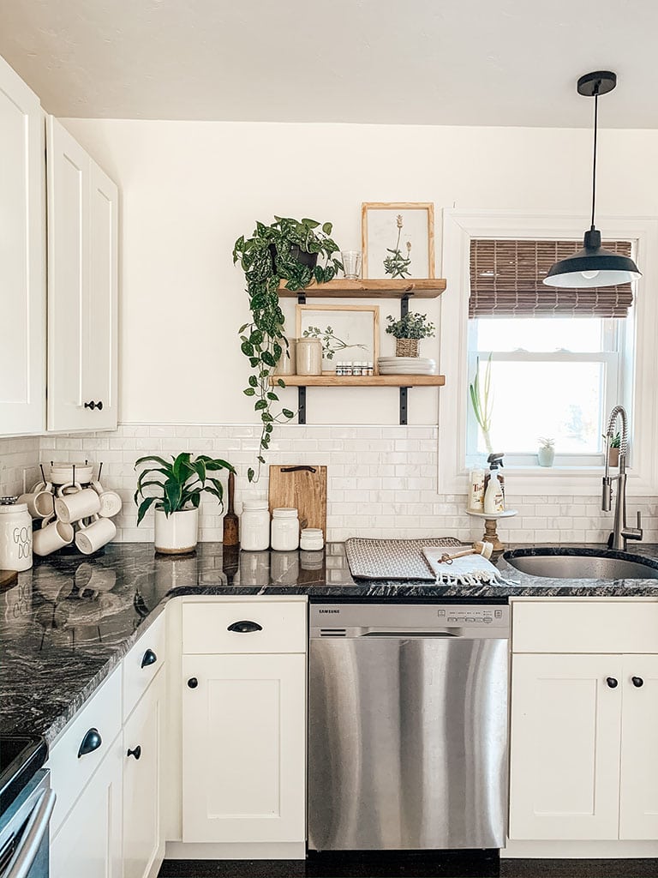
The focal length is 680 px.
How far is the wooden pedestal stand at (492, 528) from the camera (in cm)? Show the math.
Edges: (466, 512), (517, 512)
True size ≈ 20.3 cm
Size in the image = 517 − 466 = 51 px
Distance = focal length × true size / size in the image = 680 × 20.3 / 51 = 270.7 cm
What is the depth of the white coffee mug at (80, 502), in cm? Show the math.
Edges: (54, 505), (101, 505)
True size ≈ 16.9 cm
Size in the image = 101 − 54 = 47 px
Distance = focal length × true size / size in the image = 680 × 16.9 / 47 = 244.5 cm
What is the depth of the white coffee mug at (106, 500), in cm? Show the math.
Edges: (98, 482), (106, 518)
True size ≈ 14.3 cm
Size in the image = √((106 − 98)² + (518 − 482)²) = 37 px
Distance = focal length × true size / size in the image = 680 × 14.3 / 37 = 262.8 cm
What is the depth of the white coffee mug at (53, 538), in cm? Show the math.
Edges: (32, 548), (72, 527)
True size ≈ 16.1 cm
Size in the image = √((72 − 32)² + (548 − 527)²) = 45 px
Distance = focal length × true size / size in the image = 680 × 16.1 / 45 = 243.3 cm
